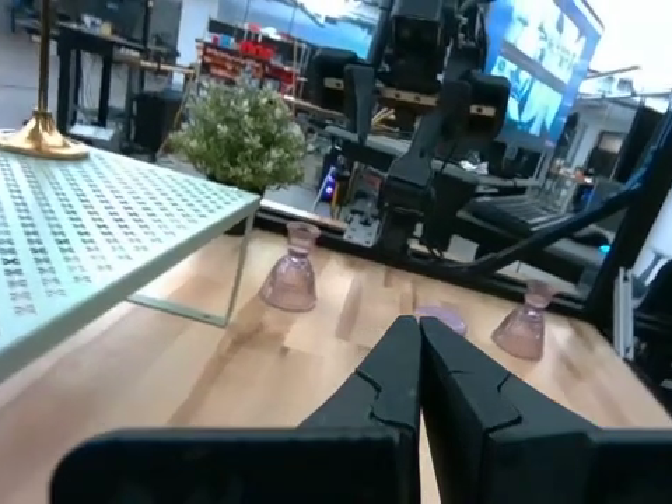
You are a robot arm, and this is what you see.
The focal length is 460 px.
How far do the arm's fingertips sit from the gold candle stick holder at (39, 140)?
Close to 38.2 centimeters.

